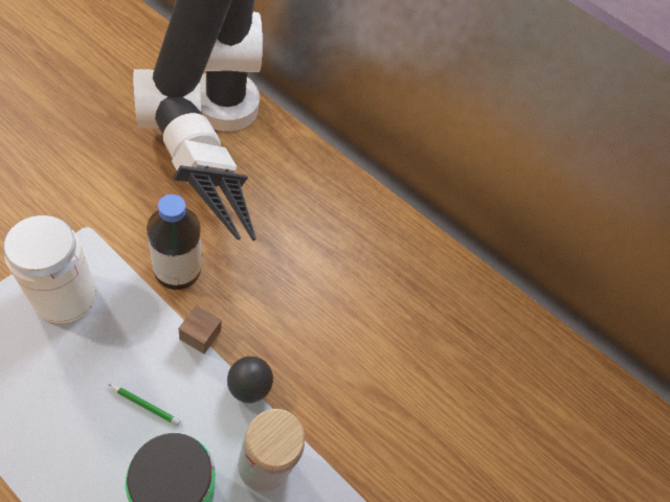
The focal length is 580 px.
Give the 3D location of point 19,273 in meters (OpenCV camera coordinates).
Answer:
(-0.341, 0.024, 0.629)

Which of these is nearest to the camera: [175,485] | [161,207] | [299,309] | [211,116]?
[175,485]

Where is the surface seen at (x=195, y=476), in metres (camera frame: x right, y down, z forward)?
(-0.133, 0.214, 0.553)

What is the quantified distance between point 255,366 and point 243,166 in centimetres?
34.9

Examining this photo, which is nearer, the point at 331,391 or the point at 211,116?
the point at 331,391

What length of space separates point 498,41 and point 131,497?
0.62 meters

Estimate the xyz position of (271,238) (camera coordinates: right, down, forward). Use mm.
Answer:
(-93, -18, 857)

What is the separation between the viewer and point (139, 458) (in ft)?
1.81

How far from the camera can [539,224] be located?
31.96 inches

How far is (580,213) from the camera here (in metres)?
0.76

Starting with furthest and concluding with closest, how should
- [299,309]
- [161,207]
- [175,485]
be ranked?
[299,309] > [161,207] > [175,485]

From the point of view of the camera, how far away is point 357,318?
819 millimetres

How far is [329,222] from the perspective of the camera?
0.89 m

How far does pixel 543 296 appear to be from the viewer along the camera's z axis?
89.9cm

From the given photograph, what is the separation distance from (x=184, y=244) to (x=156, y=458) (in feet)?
0.83

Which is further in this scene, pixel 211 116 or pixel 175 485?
pixel 211 116

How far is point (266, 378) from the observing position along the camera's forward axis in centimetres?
70.0

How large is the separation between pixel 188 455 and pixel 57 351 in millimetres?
265

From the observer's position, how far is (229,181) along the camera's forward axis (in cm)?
80.6

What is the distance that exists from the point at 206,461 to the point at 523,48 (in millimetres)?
559

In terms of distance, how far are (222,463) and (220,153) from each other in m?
0.41

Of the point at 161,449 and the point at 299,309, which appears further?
the point at 299,309

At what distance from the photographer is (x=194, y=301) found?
0.79 meters
